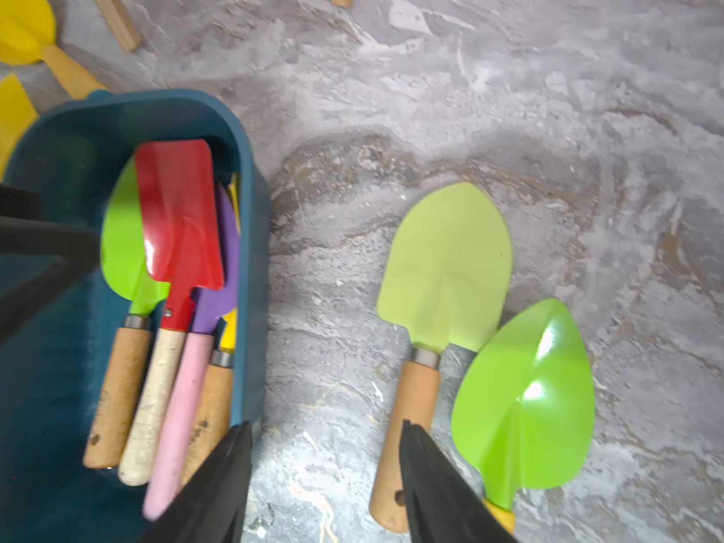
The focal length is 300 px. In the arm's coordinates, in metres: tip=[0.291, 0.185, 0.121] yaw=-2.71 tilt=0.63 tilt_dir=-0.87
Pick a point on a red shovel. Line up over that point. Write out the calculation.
Red shovel: at (179, 221)
Where the gripper would land: (361, 374)
Gap right in the image: about -0.123 m
Gap up in the image: about 0.095 m
Image right, in the arm's axes = (cos(yaw), sin(yaw)) = (cos(-2.71), sin(-2.71)) = (-0.908, -0.418)
Image up, in the arm's axes = (-sin(yaw), cos(yaw)) = (0.418, -0.908)
Move = gap right * image right + gap up * image up = -0.123 * (-0.908, -0.418) + 0.095 * (0.418, -0.908) = (0.151, -0.035) m
New position = tip + move = (0.291, 0.185) + (0.151, -0.035) = (0.442, 0.150) m
Length of the move = sqrt(0.151^2 + (-0.035)^2) = 0.155 m
Lined up before the move (within 0.02 m)? 0.155 >= 0.02, so no
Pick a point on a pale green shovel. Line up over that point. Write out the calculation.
Pale green shovel: at (448, 268)
Where the gripper would land: (361, 374)
Gap right in the image: about 0.057 m
Gap up in the image: about 0.065 m
Image right, in the arm's axes = (cos(yaw), sin(yaw)) = (cos(-2.71), sin(-2.71)) = (-0.908, -0.418)
Image up, in the arm's axes = (-sin(yaw), cos(yaw)) = (0.418, -0.908)
Move = gap right * image right + gap up * image up = 0.057 * (-0.908, -0.418) + 0.065 * (0.418, -0.908) = (-0.025, -0.083) m
New position = tip + move = (0.291, 0.185) + (-0.025, -0.083) = (0.266, 0.102) m
Length of the move = sqrt((-0.025)^2 + (-0.083)^2) = 0.087 m
Lined up before the move (within 0.02 m)? 0.087 >= 0.02, so no
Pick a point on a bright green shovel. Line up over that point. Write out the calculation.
Bright green shovel: at (527, 400)
Where the gripper would land: (361, 374)
Gap right in the image: about 0.098 m
Gap up in the image: about -0.010 m
Image right, in the arm's axes = (cos(yaw), sin(yaw)) = (cos(-2.71), sin(-2.71)) = (-0.908, -0.418)
Image up, in the arm's axes = (-sin(yaw), cos(yaw)) = (0.418, -0.908)
Move = gap right * image right + gap up * image up = 0.098 * (-0.908, -0.418) + (-0.010) * (0.418, -0.908) = (-0.093, -0.032) m
New position = tip + move = (0.291, 0.185) + (-0.093, -0.032) = (0.198, 0.153) m
Length of the move = sqrt((-0.093)^2 + (-0.032)^2) = 0.098 m
Lined up before the move (within 0.02 m)? 0.098 >= 0.02, so no
